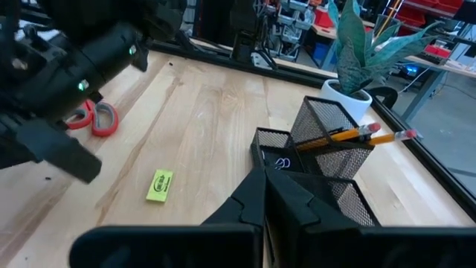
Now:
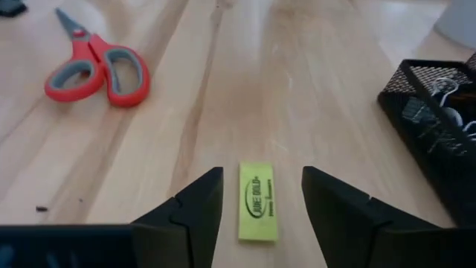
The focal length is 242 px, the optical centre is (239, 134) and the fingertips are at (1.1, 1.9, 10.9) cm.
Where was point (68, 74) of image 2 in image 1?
[71, 115]
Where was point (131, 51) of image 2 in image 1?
[109, 106]
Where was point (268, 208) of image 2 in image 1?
[165, 188]
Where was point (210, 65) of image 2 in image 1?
[157, 119]
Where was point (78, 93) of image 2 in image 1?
[76, 125]
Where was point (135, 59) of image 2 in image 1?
[111, 111]
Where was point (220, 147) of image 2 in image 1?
[149, 162]
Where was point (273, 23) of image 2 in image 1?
[205, 98]
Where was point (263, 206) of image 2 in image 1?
[162, 187]
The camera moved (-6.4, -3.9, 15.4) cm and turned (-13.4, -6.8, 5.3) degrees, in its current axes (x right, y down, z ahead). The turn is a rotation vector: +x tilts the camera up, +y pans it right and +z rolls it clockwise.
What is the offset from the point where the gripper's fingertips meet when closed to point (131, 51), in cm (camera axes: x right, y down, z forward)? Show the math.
Match in image 1: (109, 106)
Lens distortion: small
Corrected for the turn = (109, 106) rotated by (13.4, 6.8, -5.3) degrees = (134, 60)
Disparity in y = 60 − 51 = 9 px, too small to triangulate
Depth by eye ≈ 20.9 cm
Right of the camera ≈ -9.5 cm
Down from the camera ≈ -7.2 cm
Offset = (right, down, depth) − fingertips = (-9.5, -7.2, 20.9) − (1.1, 1.9, 10.9) = (-10.6, -9.1, 10.0) cm
Between the fingers? no
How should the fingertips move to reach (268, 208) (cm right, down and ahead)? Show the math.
Match in image 1: (165, 188)
Lens distortion: small
Corrected for the turn = (165, 188) rotated by (13.4, 6.8, -5.3) degrees = (199, 135)
Disparity in y = 135 − 208 = -73 px
Pixels from centre = 135 − 134 = 1 px
Depth = (focal length × move down − pixels from centre × move ahead) ÷ disparity = (242 × (-3.9) − 1 × 15.4) ÷ (-73) = (-943.8 − 15.4) ÷ (-73) = -959.2 ÷ (-73) = 13.1 cm
Right of the camera = (x − centre x) × depth ÷ focal length = (268 − 239) × 13.1 ÷ 242 = 1.6 cm
Down from the camera = (y − centre y) × depth ÷ focal length = (208 − 134) × 13.1 ÷ 242 = 4.0 cm
Offset = (right, down, depth) − fingertips = (1.6, 4.0, 13.1) − (1.1, 1.9, 10.9) = (0.5, 2.1, 2.2) cm
Between the fingers? no
